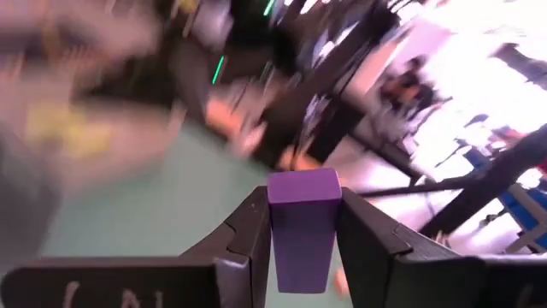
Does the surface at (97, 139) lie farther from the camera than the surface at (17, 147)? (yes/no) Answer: yes
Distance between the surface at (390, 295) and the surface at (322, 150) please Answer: roughly 95.2 centimetres
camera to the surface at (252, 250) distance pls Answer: roughly 6.3 centimetres
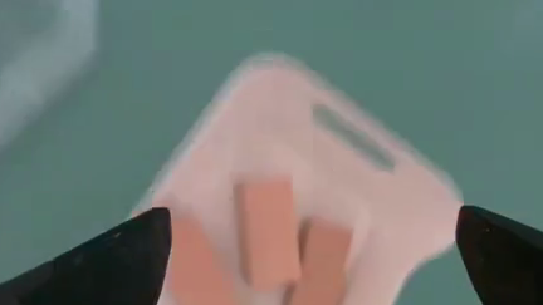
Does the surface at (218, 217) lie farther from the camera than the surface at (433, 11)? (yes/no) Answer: no
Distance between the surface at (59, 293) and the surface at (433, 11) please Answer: roughly 32.5 centimetres
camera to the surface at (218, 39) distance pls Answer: roughly 26.5 centimetres
